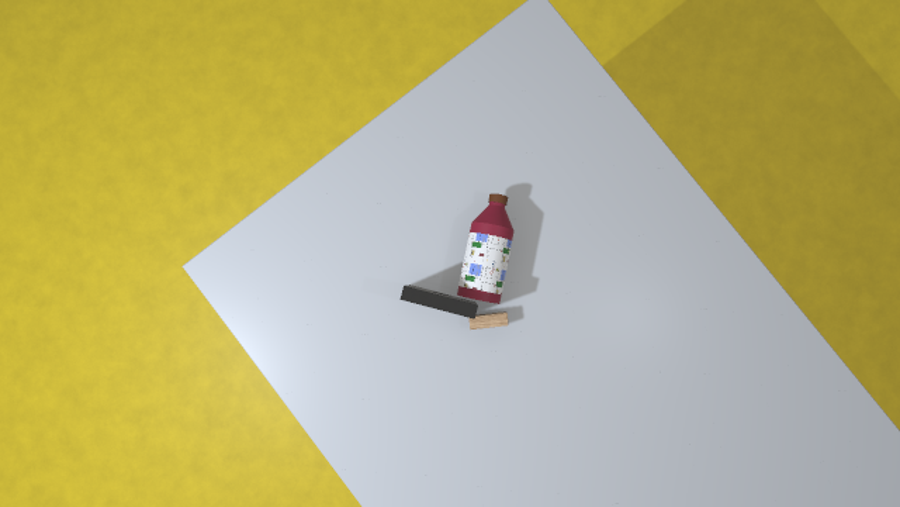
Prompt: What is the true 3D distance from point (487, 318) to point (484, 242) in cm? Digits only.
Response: 12.5

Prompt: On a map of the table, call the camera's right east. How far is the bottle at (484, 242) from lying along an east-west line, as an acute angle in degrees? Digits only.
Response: 78

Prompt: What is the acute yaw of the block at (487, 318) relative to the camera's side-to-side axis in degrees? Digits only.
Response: 7

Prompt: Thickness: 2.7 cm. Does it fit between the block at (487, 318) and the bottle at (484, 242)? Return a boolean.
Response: False

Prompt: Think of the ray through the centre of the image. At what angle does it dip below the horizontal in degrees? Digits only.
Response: 87

